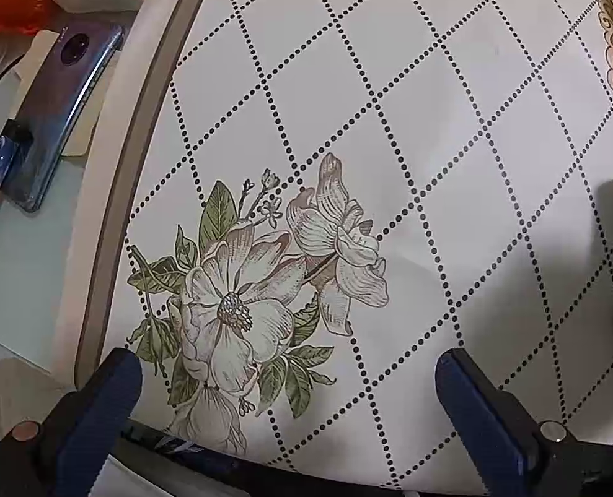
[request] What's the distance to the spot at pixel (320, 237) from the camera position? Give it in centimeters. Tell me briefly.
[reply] 20.2 cm.
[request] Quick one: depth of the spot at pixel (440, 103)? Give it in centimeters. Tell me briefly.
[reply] Somewhere near 19.8 cm.
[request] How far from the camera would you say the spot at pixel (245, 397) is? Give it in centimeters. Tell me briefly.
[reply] I'd estimate 20.2 cm.
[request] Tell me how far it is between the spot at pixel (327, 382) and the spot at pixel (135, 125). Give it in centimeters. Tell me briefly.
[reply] Just about 19.6 cm.
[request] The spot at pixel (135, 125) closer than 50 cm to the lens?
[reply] yes
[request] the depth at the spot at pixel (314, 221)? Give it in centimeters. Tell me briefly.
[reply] The spot at pixel (314, 221) sits about 20.3 cm away.
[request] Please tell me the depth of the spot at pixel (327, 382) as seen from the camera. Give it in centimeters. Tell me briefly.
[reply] Its depth is about 19.8 cm.
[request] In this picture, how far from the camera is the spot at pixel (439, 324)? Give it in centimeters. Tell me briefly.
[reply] Roughly 19.3 cm from the viewpoint.
